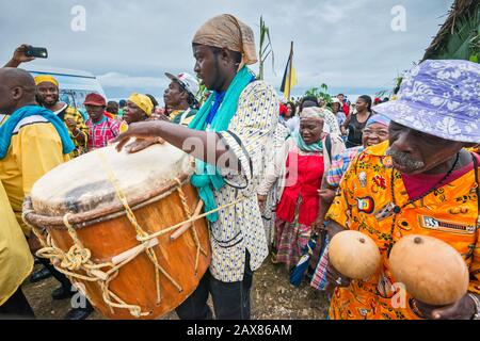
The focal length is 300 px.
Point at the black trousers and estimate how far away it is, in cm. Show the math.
Location: (221, 297)
Edges: (177, 313), (251, 287)
Apparent span = √((251 - 177)² + (313 - 287)²) = 78 px
True span ≈ 41.0 cm
Depth = focal length × true span / apparent span = 300 × 41.0 / 78 = 157.7 cm
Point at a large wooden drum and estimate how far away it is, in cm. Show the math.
Location: (124, 229)
Edges: (51, 172), (194, 287)
Apparent span = √((194 - 51)² + (287 - 172)²) = 184 px
True span ≈ 72.8 cm
Depth = focal length × true span / apparent span = 300 × 72.8 / 184 = 118.7 cm
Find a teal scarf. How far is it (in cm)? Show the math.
Location: (218, 125)
Edges: (207, 217), (243, 67)
Apparent span = √((243 - 207)² + (217 - 67)²) = 154 px
True span ≈ 69.6 cm
Depth = focal length × true span / apparent span = 300 × 69.6 / 154 = 135.6 cm
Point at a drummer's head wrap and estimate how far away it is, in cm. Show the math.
Location: (228, 37)
Edges: (203, 26), (256, 52)
Apparent span = √((256 - 203)² + (52 - 26)²) = 59 px
True span ≈ 26.4 cm
Depth = focal length × true span / apparent span = 300 × 26.4 / 59 = 134.2 cm
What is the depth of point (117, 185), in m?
1.11
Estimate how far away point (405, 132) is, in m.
1.01
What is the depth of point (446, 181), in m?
1.04
